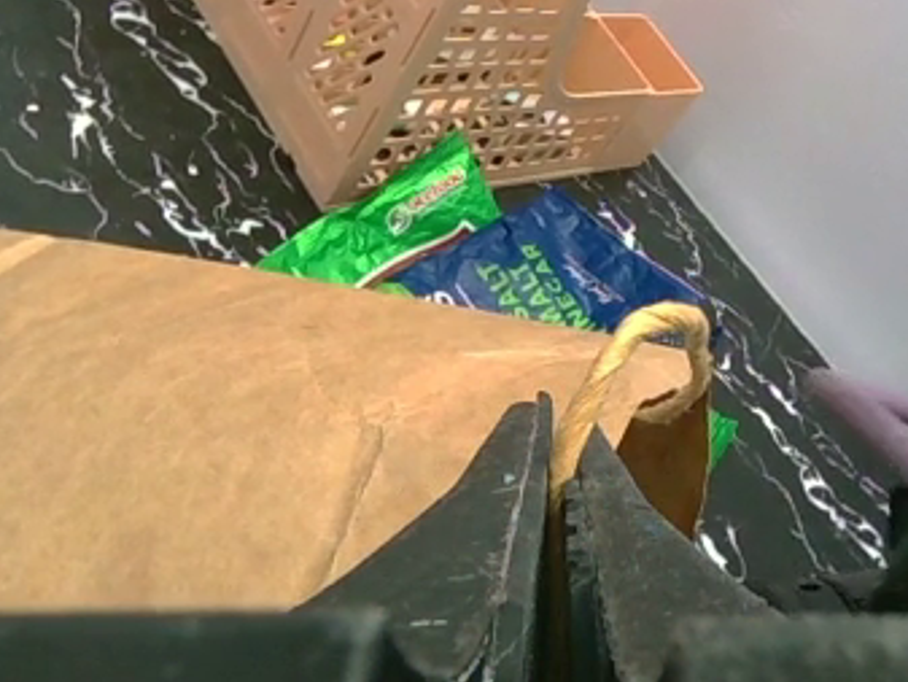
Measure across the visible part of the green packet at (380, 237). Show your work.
Real span ~ 4.6 cm
Edge pixels: (361, 201), (397, 267)
Apparent span = sqrt((397 - 361)**2 + (267 - 201)**2) = 75 px
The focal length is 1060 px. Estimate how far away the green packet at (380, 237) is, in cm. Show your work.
Depth = focal length * real span / apparent span = 1060 * 4.6 / 75 = 65.0 cm
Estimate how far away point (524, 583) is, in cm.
8.8
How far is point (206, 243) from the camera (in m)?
0.591
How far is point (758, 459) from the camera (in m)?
0.734
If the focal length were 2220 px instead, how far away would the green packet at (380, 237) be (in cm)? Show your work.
Depth = focal length * real span / apparent span = 2220 * 4.6 / 75 = 136.2 cm
